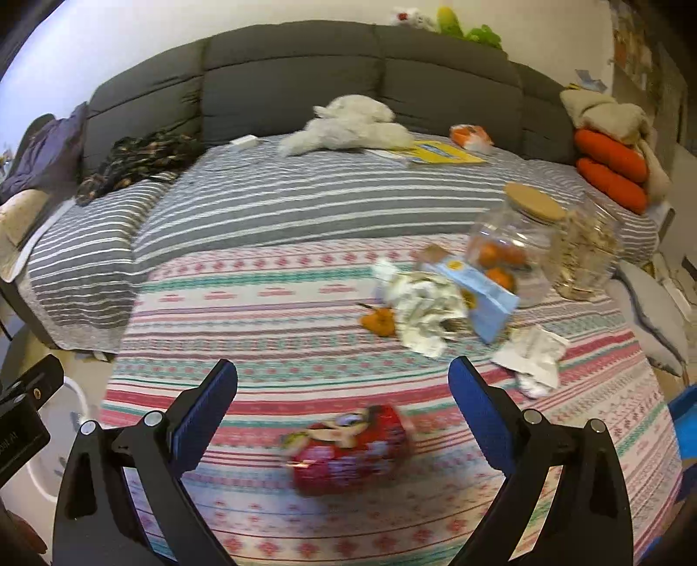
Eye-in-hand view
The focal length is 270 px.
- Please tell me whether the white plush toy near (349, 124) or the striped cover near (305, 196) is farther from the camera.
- The white plush toy
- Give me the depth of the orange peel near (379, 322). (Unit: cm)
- 26.1 cm
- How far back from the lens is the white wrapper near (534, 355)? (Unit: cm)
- 21.1 cm
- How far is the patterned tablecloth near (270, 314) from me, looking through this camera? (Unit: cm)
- 28.3 cm
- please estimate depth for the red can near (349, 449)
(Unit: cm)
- 14.6 cm
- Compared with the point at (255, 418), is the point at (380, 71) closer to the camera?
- No
